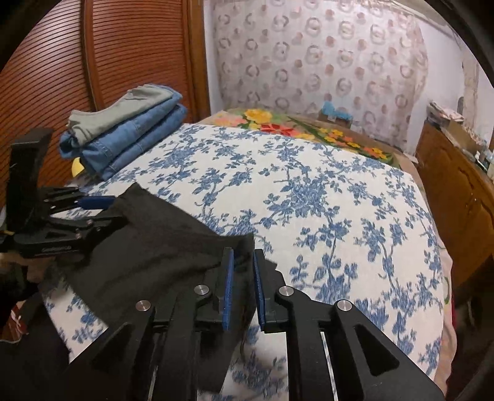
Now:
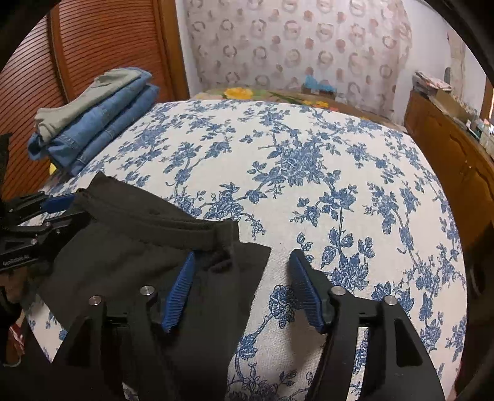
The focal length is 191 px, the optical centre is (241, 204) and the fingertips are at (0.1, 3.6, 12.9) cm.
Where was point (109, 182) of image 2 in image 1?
[144, 193]
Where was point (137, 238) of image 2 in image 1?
[171, 244]
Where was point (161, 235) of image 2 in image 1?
[194, 242]
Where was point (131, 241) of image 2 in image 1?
[165, 246]
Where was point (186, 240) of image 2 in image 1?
[216, 247]
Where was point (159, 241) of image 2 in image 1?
[191, 248]
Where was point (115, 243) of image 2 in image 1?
[150, 246]
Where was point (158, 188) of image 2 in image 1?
[188, 206]
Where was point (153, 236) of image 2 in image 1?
[186, 243]
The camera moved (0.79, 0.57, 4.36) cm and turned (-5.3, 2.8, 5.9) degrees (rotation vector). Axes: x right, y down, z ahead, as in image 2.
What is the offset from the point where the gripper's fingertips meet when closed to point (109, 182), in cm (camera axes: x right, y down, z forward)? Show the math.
In image 1: (144, 193)
Lens distortion: too large to triangulate
Estimated depth ≈ 17.8 cm
Right of the camera ≈ -15.1 cm
Down from the camera ≈ -2.5 cm
From the fingertips = (right, down, depth) − fingertips = (-15.1, -2.5, 17.8) − (0.1, 3.6, 12.9) = (-15.2, -6.1, 4.9) cm
If I closed now, would that point be between the fingertips? no
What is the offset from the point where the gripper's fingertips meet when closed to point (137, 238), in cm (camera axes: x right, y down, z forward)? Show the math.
In image 1: (171, 244)
Lens distortion: too large to triangulate
Estimated depth ≈ 12.7 cm
Right of the camera ≈ -7.8 cm
Down from the camera ≈ 2.6 cm
From the fingertips = (right, down, depth) − fingertips = (-7.8, 2.6, 12.7) − (0.1, 3.6, 12.9) = (-7.9, -1.0, -0.2) cm
If I closed now, would that point be between the fingertips? no
